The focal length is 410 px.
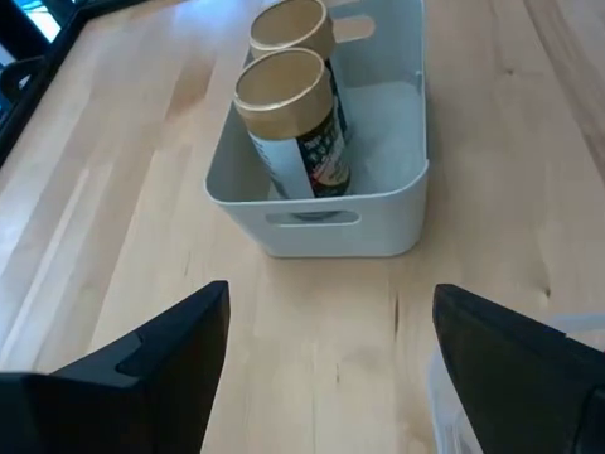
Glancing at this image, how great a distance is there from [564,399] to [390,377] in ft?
0.63

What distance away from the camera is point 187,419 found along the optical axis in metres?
0.08

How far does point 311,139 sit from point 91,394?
0.22 m

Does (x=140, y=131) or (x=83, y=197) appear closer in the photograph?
(x=83, y=197)

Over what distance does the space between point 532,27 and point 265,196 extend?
28.5cm

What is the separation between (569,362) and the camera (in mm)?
65

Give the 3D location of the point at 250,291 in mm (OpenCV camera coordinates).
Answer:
(-40, 49, 304)

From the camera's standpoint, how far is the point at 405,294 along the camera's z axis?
27.0 centimetres

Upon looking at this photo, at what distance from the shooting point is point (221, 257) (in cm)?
32.9

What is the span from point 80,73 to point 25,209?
251 millimetres

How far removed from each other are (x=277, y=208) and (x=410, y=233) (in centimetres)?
8.9

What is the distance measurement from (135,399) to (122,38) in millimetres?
683

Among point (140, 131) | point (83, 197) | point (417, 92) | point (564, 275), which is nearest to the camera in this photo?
point (564, 275)

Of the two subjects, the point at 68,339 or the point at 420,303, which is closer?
the point at 420,303

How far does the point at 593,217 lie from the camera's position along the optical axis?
0.867 ft

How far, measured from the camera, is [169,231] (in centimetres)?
36.2

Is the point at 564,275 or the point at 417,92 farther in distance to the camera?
the point at 417,92

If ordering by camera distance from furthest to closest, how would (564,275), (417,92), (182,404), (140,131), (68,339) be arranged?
1. (140,131)
2. (417,92)
3. (68,339)
4. (564,275)
5. (182,404)

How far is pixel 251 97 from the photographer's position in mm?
242

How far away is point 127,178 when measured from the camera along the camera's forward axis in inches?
16.54

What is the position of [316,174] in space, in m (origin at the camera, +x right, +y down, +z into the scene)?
(0.009, -0.035, 0.276)

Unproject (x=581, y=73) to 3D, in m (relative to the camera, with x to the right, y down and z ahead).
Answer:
(0.220, -0.121, 0.330)

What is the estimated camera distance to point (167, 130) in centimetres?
44.6
